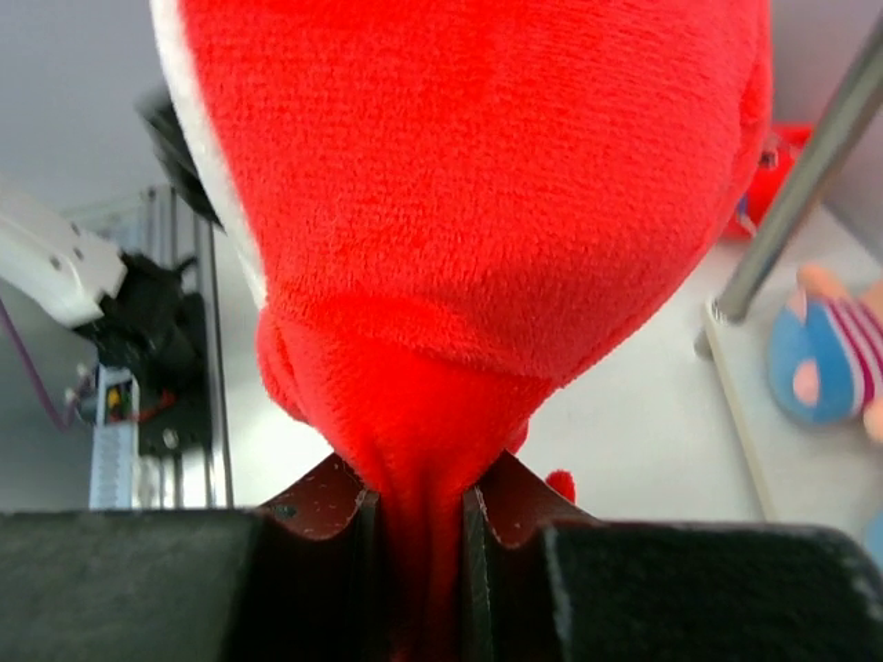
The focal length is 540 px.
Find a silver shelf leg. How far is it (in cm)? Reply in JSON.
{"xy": [857, 99], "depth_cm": 30.0}
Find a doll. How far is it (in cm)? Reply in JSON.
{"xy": [461, 199], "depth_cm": 7.4}
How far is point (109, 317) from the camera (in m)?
0.444
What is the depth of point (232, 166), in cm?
7.4
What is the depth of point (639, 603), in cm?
3.1
